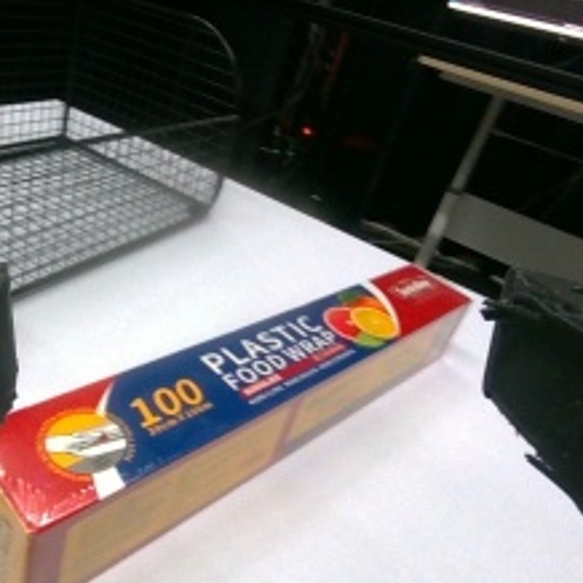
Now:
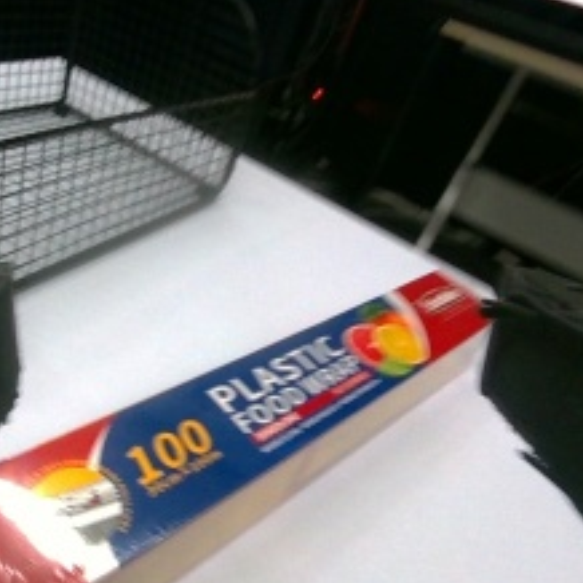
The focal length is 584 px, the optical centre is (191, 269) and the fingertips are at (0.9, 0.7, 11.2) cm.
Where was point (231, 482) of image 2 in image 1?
[222, 427]
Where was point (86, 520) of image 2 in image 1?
[96, 451]
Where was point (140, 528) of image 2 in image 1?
[143, 458]
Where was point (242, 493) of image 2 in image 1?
[232, 435]
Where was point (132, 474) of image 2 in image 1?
[135, 419]
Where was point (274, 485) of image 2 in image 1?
[261, 438]
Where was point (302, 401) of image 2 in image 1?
[284, 366]
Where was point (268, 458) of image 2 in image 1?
[255, 409]
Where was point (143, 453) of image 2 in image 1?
[143, 403]
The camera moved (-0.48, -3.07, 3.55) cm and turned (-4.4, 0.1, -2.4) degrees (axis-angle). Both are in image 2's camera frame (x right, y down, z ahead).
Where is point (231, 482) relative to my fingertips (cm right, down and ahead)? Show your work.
Match in image 1: (222, 427)
Lens distortion: small
Without the rotation = (222, 427) rotated by (4.4, -0.1, 2.4) degrees = (215, 381)
Parallax in y = 381 - 482 = -101 px
Pixels from centre = 381 - 269 = 112 px
Depth = (focal length * move down - pixels from centre * move ahead) / parallax = (584 * (-3.07) - 112 * 3.55) / (-101) = (-1792.88 - 397.6) / (-101) = -2190.48 / (-101) = 21.7 cm
Right of the camera = (x - centre x) * depth / focal length = (231 - 191) * 21.7 / 584 = 1.5 cm
Down from the camera = (y - centre y) * depth / focal length = (482 - 269) * 21.7 / 584 = 7.9 cm
From the fingertips = (right, down, depth) - fingertips = (1.5, 7.9, 21.7) - (0.9, 0.7, 11.2) = (0.6, 7.2, 10.5) cm
Is that point where the fingertips would close? no
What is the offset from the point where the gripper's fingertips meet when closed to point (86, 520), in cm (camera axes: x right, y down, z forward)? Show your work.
Match in image 1: (96, 451)
Lens distortion: small
Without the rotation = (96, 451) rotated by (4.4, -0.1, 2.4) degrees = (90, 399)
Parallax in y = 399 - 520 = -121 px
Pixels from centre = 399 - 269 = 130 px
Depth = (focal length * move down - pixels from centre * move ahead) / parallax = (584 * (-3.07) - 130 * 3.55) / (-121) = (-1792.88 - 461.5) / (-121) = -2254.38 / (-121) = 18.6 cm
Right of the camera = (x - centre x) * depth / focal length = (86 - 191) * 18.6 / 584 = -3.3 cm
Down from the camera = (y - centre y) * depth / focal length = (520 - 269) * 18.6 / 584 = 8.0 cm
From the fingertips = (right, down, depth) - fingertips = (-3.3, 8.0, 18.6) - (0.9, 0.7, 11.2) = (-4.2, 7.3, 7.4) cm
Is that point where the fingertips would close? no
